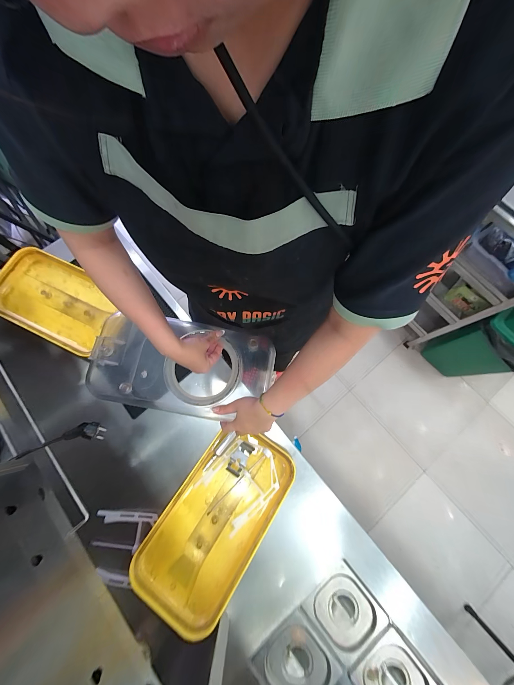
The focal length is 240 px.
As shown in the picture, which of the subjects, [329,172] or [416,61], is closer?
[416,61]

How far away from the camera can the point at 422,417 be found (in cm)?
154.0

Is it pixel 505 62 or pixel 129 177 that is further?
pixel 129 177

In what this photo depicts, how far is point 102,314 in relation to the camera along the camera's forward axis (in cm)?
80.3

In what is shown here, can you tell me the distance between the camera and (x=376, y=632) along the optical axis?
618 mm

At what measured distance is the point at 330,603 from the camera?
0.632 m

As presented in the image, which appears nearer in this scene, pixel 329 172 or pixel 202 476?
pixel 329 172

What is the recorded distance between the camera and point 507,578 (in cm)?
125.5

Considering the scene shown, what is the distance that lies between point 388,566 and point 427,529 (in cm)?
102.6

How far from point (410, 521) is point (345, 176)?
181.1cm

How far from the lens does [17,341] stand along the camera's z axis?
0.818 meters

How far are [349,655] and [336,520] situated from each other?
29.4 centimetres

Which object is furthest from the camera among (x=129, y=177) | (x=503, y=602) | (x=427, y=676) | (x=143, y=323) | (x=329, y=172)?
(x=503, y=602)

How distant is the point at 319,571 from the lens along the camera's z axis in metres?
0.641

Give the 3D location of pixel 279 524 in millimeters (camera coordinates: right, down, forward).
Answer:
(63, 499, 669)

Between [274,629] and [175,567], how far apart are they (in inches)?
11.57

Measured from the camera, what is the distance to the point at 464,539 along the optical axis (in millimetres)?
1317

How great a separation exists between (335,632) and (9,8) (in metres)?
1.087

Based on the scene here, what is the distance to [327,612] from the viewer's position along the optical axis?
0.627 m

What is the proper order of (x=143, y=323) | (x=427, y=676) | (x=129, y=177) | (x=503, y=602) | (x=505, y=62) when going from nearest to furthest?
(x=505, y=62) → (x=129, y=177) → (x=143, y=323) → (x=427, y=676) → (x=503, y=602)

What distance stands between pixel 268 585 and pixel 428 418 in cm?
138.9

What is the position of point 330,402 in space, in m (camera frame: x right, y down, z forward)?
(0.441, 0.364, 1.470)

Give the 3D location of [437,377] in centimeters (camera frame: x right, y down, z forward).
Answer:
(117.0, 22.5, 158.7)
